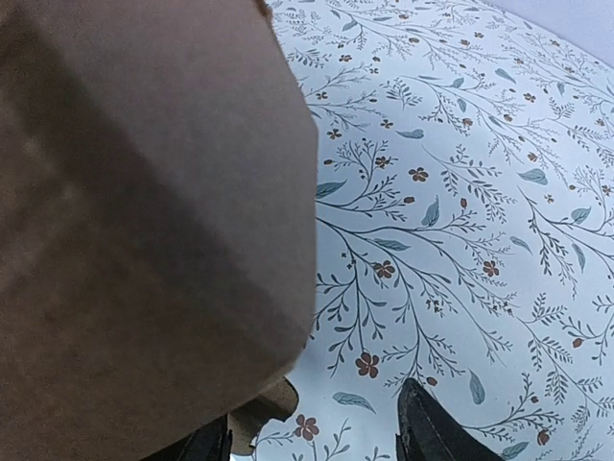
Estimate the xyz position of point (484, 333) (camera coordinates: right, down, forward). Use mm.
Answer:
(131, 79, 212)

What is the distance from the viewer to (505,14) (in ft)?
1.322

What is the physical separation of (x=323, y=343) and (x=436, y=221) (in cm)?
13.4

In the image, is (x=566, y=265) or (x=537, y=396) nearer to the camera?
(x=537, y=396)

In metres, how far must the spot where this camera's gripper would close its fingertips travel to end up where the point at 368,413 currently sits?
0.138

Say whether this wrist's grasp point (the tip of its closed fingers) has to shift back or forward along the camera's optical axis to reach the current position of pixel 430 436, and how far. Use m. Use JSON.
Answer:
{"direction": "back", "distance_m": 0.028}

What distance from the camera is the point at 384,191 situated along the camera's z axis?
278 mm

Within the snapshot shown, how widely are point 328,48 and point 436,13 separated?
202 mm

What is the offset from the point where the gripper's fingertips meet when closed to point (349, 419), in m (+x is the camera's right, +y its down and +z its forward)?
(0.028, 0.080, 0.108)

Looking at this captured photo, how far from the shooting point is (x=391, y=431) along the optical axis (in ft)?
0.630

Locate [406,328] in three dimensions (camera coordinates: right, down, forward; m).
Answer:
(0.072, 0.073, 0.224)

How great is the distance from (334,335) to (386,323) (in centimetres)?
3.9

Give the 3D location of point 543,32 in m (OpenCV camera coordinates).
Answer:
(0.388, -0.323, 0.375)

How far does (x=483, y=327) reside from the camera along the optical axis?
0.702 ft

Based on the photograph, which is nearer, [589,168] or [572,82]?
[589,168]

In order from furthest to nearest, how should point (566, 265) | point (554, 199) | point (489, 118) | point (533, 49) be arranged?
1. point (533, 49)
2. point (489, 118)
3. point (554, 199)
4. point (566, 265)

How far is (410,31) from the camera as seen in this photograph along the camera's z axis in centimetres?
39.2

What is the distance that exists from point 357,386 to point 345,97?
0.286 meters

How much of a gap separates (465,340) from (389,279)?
7.6 centimetres

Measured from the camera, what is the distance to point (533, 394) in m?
0.183

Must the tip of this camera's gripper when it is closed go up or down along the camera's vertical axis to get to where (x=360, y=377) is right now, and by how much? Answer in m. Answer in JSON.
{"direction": "down", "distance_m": 0.053}

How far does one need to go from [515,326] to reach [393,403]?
11.1cm

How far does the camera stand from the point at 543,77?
12.76 inches

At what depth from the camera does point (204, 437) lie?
7.1 cm

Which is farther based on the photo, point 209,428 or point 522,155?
point 522,155

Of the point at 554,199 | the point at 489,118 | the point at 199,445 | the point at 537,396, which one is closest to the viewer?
the point at 199,445

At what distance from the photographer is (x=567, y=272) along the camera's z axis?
0.218 metres
